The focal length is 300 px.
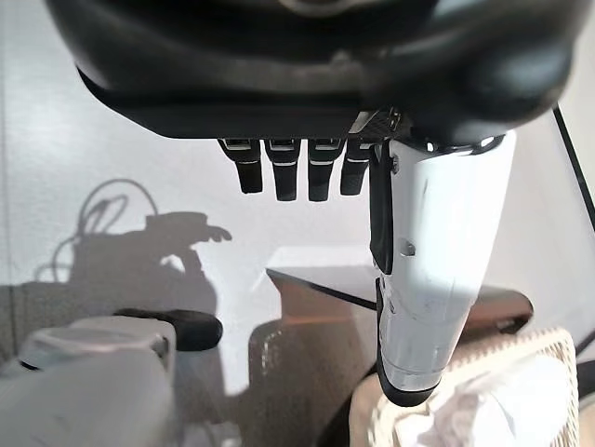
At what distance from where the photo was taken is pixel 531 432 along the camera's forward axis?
0.980 feet

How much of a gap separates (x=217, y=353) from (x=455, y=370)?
15.92 inches

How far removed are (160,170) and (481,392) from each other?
56.7 cm

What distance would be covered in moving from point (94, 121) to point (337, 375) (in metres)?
0.66

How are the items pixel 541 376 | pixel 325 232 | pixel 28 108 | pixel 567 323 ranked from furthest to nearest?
pixel 567 323, pixel 325 232, pixel 28 108, pixel 541 376

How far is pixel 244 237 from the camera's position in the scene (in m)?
0.60

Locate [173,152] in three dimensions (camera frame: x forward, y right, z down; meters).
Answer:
(0.568, -0.245, -0.124)

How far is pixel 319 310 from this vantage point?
0.65 m

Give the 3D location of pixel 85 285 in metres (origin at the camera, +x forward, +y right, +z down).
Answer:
(0.471, -0.339, 0.103)

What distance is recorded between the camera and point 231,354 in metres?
0.55

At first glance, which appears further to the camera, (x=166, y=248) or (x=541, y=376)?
(x=166, y=248)

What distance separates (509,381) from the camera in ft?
1.03

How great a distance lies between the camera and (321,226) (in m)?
0.69

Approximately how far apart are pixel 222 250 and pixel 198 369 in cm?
20.7

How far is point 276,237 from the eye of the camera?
63.8 cm

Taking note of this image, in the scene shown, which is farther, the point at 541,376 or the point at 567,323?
the point at 567,323

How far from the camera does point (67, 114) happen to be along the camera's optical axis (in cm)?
50.0

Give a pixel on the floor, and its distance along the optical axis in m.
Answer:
[112, 140], 0.523 m
